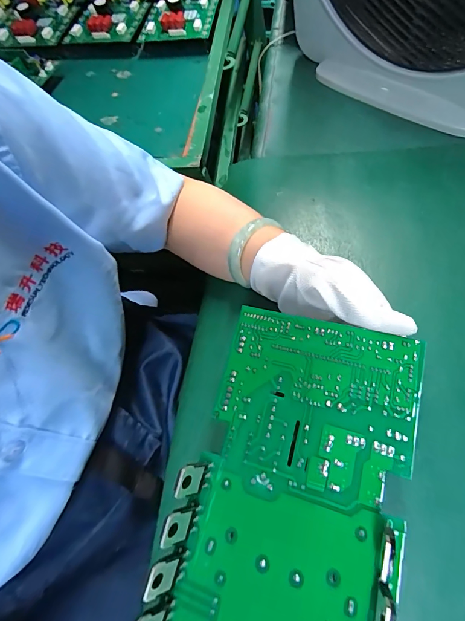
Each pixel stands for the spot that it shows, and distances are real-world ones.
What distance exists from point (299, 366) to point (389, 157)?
31.8 centimetres

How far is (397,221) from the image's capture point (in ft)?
1.179

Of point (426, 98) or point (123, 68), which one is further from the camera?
point (123, 68)

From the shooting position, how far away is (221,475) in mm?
242

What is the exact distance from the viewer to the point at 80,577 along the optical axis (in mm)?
423

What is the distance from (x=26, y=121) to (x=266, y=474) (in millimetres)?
271

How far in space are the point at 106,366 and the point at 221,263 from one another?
13.7 cm

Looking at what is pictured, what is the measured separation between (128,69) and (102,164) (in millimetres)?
416

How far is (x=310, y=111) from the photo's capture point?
0.448 metres

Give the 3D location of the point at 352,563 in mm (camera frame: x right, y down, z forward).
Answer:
(67, 129, 202)

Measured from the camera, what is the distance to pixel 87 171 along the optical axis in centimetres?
28.0

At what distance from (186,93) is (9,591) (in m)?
0.602

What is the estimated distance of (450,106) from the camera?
37.5 centimetres

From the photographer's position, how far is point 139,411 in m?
0.433

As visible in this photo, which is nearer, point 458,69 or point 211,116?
point 458,69

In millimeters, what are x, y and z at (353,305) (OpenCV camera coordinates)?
(81, -6, 218)

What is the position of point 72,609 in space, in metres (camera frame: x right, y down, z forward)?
(-0.135, 0.262, 0.413)

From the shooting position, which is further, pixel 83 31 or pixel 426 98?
pixel 83 31

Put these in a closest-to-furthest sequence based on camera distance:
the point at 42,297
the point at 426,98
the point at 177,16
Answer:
the point at 42,297 → the point at 426,98 → the point at 177,16

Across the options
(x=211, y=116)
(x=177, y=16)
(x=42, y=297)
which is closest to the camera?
(x=42, y=297)

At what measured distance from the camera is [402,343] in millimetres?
207

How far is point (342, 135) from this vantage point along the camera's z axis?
41.8cm

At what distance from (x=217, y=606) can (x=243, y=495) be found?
0.171 feet
